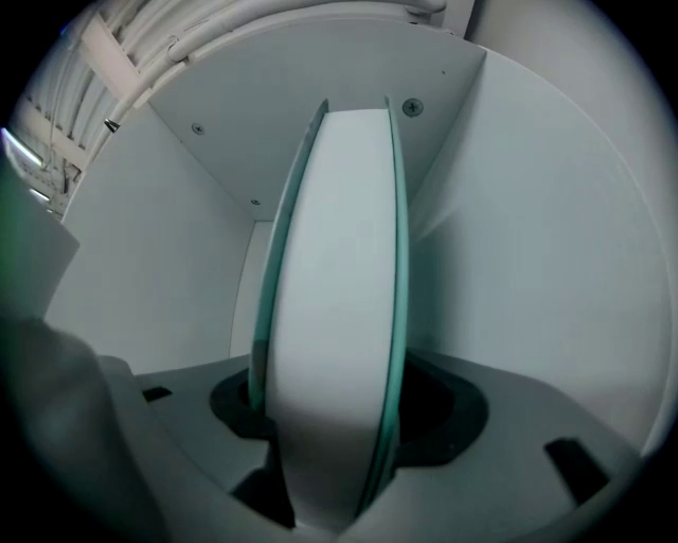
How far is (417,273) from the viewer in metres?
0.15

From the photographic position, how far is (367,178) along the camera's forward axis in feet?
0.23

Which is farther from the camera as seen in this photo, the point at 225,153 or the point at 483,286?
the point at 225,153

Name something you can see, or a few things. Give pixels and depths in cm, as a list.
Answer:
- book (333, 297): 6.1 cm

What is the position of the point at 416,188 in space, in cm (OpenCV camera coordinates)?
(7.8, -8.8, 15.0)

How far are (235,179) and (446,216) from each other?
0.746 ft

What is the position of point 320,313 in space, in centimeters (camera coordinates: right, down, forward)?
(-0.9, 1.6, 6.0)

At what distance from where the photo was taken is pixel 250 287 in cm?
24.6

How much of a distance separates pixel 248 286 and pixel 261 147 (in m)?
0.21

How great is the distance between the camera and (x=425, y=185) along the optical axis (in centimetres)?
13.7

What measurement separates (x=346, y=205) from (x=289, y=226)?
0.03m

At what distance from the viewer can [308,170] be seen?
0.07 m

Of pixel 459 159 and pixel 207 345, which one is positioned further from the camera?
pixel 207 345

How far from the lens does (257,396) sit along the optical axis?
0.168ft

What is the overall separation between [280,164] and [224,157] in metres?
0.06

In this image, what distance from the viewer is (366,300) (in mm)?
60

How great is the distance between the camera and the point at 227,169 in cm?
14.1

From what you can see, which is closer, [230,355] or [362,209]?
[362,209]
